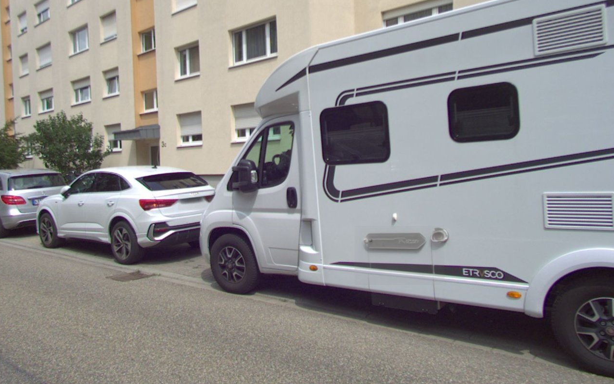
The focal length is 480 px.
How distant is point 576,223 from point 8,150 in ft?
103

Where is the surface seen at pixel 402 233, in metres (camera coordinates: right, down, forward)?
(0.82, 0.34, 4.36)

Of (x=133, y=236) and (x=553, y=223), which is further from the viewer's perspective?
(x=133, y=236)

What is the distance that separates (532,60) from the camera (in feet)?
11.9

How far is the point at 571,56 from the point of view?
3.53 metres

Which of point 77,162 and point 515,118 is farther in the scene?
point 77,162

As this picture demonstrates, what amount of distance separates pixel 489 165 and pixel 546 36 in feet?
3.21

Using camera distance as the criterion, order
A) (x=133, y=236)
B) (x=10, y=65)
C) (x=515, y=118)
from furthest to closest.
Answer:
(x=10, y=65)
(x=133, y=236)
(x=515, y=118)

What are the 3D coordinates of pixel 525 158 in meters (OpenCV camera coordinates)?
(1.61, -0.25, 3.76)

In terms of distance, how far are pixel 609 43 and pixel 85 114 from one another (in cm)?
2631

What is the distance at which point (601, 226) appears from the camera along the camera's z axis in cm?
355

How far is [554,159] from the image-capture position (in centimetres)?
363

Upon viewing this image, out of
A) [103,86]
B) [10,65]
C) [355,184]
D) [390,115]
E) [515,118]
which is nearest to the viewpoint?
[515,118]

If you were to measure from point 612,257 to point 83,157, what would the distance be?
2293cm

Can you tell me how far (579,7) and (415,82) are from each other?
4.00 feet

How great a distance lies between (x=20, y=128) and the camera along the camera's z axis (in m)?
31.7

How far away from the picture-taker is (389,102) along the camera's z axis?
14.3 feet

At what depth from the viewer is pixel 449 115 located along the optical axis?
13.2ft

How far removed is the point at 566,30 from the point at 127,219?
6239 mm

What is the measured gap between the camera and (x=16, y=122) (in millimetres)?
32121

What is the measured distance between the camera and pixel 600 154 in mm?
3517

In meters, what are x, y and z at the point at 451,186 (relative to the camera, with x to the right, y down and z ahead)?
(1.17, -0.05, 4.08)
